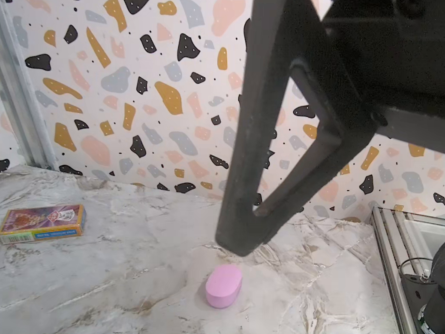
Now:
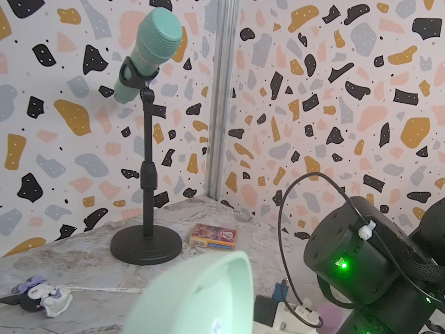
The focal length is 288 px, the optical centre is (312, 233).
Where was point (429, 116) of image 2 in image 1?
hidden
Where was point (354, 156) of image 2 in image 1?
[219, 72]
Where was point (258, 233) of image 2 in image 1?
[118, 200]
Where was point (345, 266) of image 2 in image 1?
moved
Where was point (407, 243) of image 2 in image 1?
moved
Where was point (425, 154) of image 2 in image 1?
hidden
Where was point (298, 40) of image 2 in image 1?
out of view
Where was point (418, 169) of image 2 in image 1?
hidden
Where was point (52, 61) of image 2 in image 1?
out of view
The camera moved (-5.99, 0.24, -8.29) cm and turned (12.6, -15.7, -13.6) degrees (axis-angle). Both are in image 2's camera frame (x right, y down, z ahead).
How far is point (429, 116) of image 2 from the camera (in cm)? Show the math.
Match in image 1: hidden, so can't triangulate
Estimated depth ≈ 61.4 cm
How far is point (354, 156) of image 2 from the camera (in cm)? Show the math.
Match in image 1: (219, 72)
Lens distortion: small, but non-square pixels can throw off triangulation
Estimated depth ≈ 69.2 cm
